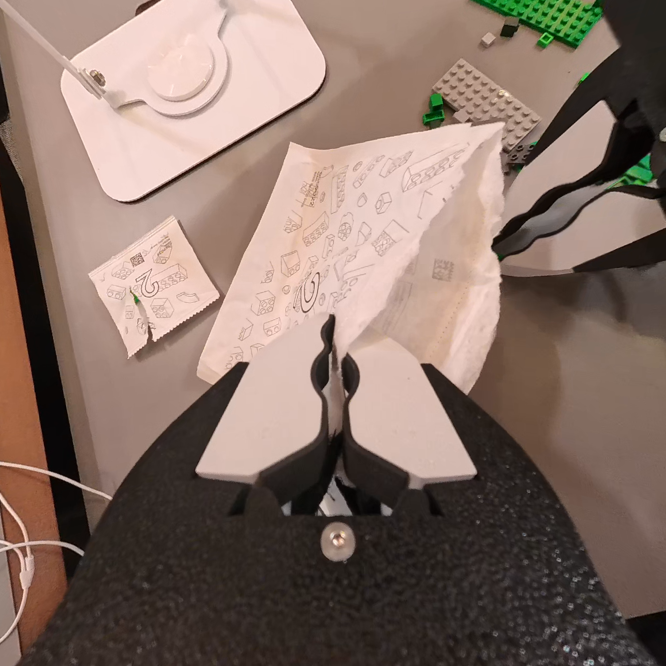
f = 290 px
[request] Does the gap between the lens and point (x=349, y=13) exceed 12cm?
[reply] yes
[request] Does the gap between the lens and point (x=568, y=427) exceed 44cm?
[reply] no
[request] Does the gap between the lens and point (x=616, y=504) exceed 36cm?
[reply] no
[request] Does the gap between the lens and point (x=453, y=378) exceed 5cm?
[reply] yes
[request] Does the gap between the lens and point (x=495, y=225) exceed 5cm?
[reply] yes
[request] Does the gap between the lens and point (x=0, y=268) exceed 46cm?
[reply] no
